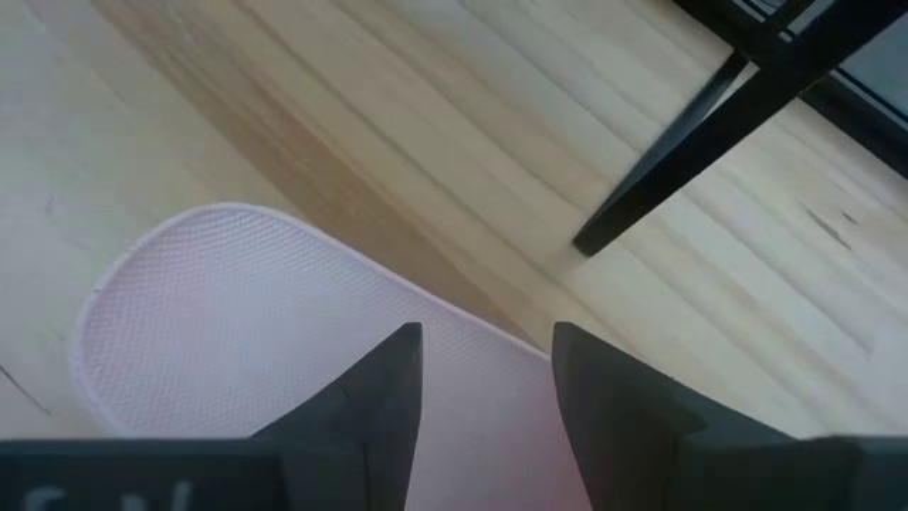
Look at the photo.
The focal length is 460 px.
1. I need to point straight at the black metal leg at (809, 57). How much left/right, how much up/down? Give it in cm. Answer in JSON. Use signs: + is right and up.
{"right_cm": 7.2, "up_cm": 6.2}
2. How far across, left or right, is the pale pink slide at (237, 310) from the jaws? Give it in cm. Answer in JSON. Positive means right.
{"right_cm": -7.0}
